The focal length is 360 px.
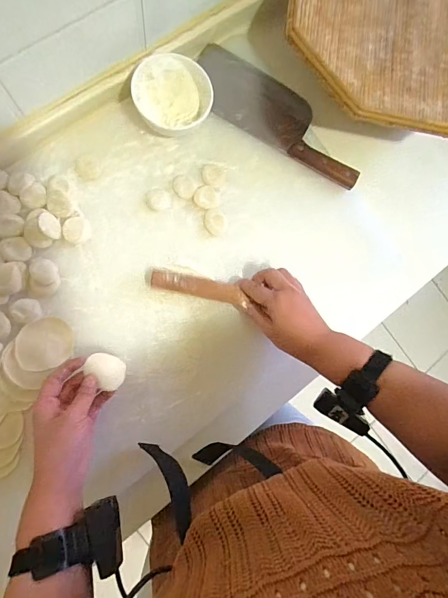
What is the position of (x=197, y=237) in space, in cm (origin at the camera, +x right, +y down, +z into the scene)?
(-4.1, -9.4, 55.0)

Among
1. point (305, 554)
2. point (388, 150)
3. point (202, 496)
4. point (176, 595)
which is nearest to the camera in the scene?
point (305, 554)

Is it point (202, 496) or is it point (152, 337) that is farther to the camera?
point (152, 337)

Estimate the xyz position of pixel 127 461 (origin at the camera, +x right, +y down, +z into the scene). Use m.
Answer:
(-0.137, 0.232, 0.508)

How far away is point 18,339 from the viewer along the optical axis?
0.496 m

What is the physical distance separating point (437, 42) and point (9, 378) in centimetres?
80.0

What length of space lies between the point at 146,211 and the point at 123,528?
1.479ft

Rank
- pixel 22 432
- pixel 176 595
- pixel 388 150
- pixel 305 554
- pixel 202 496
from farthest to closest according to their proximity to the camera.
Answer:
1. pixel 388 150
2. pixel 22 432
3. pixel 202 496
4. pixel 176 595
5. pixel 305 554

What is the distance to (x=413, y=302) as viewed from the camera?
1475 mm

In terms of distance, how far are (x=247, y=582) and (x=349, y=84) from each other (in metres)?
0.588

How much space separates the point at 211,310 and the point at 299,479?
0.892 feet

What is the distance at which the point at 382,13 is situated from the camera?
539 millimetres

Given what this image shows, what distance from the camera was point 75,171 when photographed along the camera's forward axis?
1.747ft

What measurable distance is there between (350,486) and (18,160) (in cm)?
58.2

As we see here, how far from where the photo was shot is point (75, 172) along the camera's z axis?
1.744 ft

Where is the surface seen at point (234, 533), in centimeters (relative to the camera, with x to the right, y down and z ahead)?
(0.9, 20.0, 30.4)

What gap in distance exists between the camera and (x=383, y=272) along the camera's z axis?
646 millimetres

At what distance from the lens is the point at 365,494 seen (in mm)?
277

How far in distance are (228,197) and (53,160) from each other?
0.265 metres

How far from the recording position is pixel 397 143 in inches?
24.18

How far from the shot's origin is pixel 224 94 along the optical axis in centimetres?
55.5

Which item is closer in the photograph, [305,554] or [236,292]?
[305,554]

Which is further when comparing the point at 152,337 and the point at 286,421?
the point at 286,421
